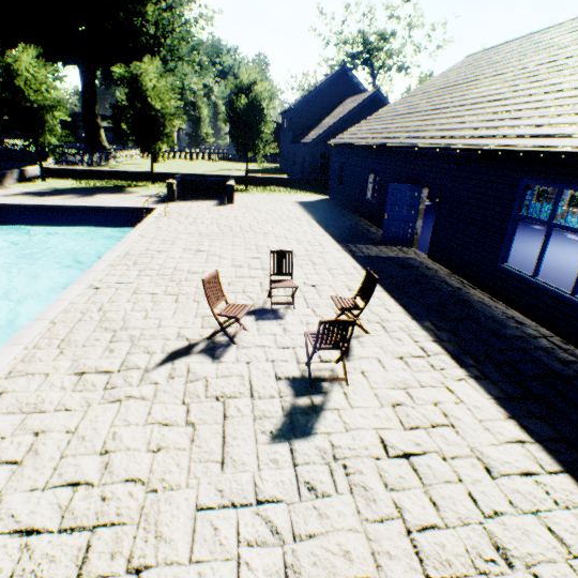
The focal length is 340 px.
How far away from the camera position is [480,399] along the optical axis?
5.03 metres

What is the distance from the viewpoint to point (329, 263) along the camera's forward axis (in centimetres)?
1022

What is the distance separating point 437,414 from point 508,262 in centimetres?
881

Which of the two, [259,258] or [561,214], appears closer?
[259,258]

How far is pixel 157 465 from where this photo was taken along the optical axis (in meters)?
3.82

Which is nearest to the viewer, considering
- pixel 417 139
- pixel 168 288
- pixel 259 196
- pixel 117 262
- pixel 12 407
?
pixel 12 407

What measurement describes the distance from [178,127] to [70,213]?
6624 cm

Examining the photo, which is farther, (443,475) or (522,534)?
(443,475)

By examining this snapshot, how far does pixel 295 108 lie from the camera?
117 feet

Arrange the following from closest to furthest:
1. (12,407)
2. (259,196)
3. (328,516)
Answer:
(328,516), (12,407), (259,196)

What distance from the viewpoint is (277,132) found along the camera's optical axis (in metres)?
56.4

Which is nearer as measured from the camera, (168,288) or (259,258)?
(168,288)

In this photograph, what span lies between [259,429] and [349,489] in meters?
1.24

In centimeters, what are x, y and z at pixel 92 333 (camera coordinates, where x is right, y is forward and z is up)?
(-345, 612, -76)

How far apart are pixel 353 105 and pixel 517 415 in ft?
94.1

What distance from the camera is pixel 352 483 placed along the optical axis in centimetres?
374

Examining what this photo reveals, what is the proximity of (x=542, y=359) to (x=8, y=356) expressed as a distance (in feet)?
28.7

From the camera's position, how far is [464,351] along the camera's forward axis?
6179 mm

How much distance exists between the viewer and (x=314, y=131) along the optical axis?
3092 cm

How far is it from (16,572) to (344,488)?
2.86 m

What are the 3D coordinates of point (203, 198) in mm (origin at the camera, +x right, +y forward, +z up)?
(-5002, 19919, 5389)

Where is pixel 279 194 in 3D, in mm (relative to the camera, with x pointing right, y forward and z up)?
(-619, 23217, 6593)

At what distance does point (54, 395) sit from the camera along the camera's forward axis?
15.4 feet
